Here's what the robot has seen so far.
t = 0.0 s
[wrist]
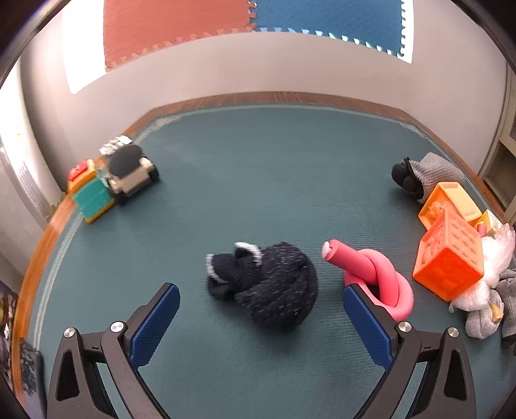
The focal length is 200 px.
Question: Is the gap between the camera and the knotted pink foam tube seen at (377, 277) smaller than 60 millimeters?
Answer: no

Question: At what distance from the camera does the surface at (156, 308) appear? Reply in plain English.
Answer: The surface at (156, 308) sits about 79 millimeters away.

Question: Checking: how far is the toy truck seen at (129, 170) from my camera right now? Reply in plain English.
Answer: The depth is 188 millimeters.

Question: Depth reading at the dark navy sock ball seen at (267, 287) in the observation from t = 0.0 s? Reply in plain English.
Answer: 97 millimeters.

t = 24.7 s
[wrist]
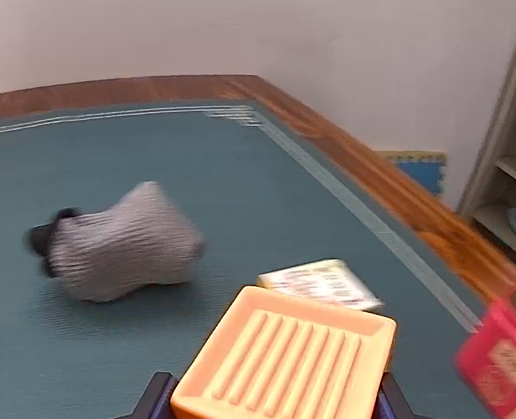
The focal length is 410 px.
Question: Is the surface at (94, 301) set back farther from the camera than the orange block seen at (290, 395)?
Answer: yes

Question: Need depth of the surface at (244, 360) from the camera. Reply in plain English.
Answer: Close to 112 millimeters.

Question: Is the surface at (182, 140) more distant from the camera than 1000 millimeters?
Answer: no

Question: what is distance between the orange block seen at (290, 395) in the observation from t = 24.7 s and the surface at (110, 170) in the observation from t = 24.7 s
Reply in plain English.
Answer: I get 350 millimeters.

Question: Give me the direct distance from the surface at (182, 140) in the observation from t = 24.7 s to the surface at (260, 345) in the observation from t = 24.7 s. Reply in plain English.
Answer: 400 millimeters or so.

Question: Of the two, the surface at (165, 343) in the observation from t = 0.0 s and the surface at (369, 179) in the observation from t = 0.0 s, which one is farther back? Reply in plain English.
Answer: The surface at (369, 179) in the observation from t = 0.0 s.

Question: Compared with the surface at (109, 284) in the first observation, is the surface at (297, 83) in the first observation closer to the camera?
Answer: no

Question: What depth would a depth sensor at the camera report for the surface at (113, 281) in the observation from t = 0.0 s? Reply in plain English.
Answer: Close to 142 millimeters.

